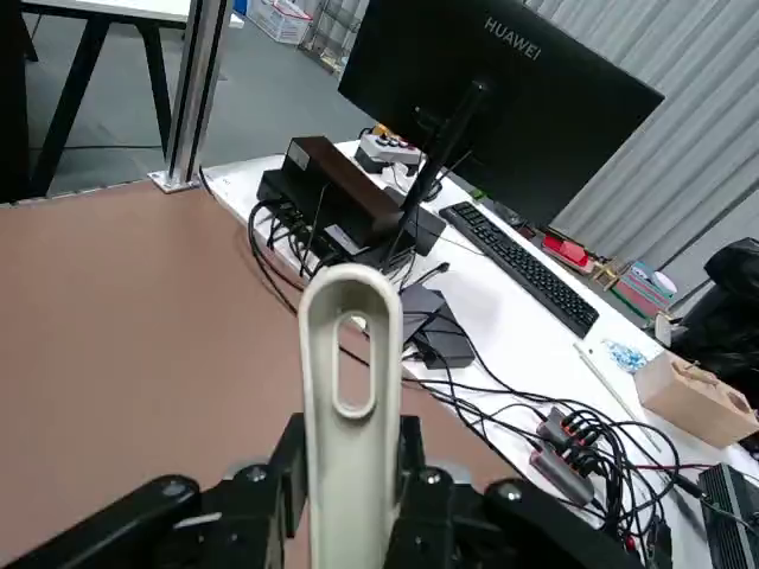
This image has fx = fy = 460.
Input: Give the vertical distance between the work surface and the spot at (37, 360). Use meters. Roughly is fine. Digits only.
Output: 0.00
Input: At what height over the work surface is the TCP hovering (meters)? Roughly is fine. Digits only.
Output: 0.36
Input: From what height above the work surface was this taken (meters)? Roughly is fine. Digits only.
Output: 0.49
